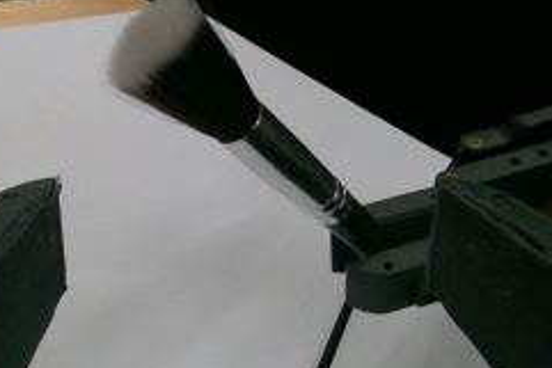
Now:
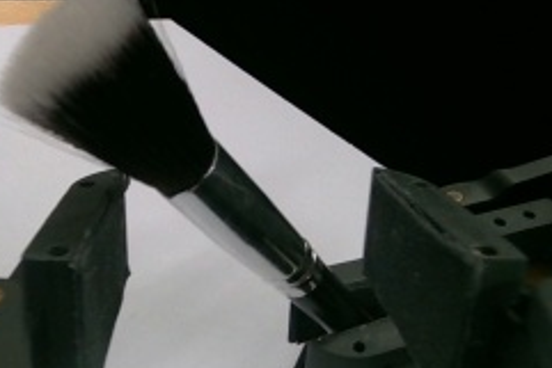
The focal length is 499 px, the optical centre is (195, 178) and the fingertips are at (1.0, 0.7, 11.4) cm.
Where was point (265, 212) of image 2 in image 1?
[302, 155]
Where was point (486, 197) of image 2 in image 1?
[504, 141]
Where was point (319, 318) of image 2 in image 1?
[354, 245]
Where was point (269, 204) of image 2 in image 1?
[305, 149]
